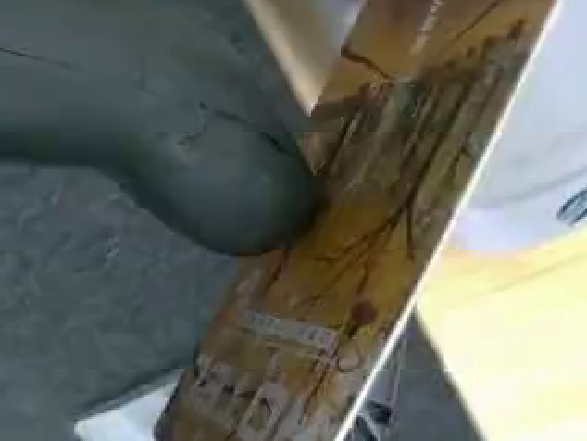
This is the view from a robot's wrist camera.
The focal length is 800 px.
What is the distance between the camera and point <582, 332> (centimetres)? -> 23.6cm
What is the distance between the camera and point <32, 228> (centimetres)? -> 111.8cm
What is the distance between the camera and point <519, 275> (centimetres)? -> 22.1cm
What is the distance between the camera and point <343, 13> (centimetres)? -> 14.8cm
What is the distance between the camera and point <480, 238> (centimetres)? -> 17.7cm
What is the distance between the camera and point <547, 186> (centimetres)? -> 16.8cm
